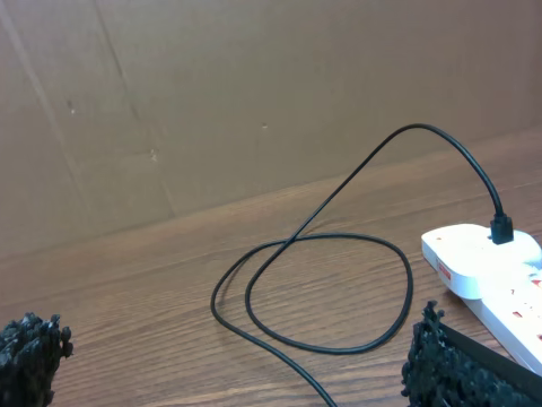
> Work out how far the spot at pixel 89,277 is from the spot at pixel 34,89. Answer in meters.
around 0.309 meters
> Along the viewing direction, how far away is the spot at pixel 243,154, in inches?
around 24.0 inches
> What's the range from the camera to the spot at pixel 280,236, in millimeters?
around 498 millimeters
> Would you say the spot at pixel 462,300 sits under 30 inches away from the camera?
yes
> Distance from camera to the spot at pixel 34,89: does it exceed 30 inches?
no
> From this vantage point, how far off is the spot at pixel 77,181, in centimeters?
around 61.0 centimeters
